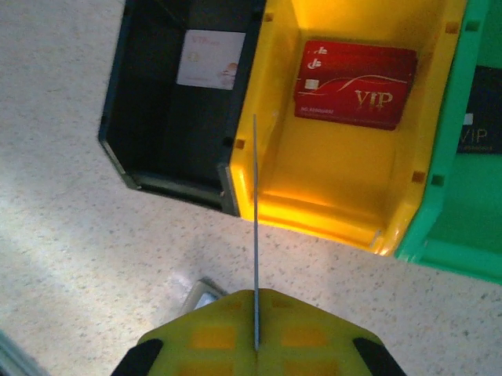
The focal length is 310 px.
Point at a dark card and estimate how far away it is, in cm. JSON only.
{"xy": [480, 117], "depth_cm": 22.7}
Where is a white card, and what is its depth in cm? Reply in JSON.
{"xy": [209, 59], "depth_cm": 29.7}
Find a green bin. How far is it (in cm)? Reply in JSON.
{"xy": [463, 236], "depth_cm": 20.6}
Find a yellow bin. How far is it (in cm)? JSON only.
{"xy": [314, 189], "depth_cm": 26.5}
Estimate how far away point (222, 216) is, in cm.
29.8
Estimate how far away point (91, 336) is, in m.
0.342
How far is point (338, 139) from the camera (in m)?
0.262
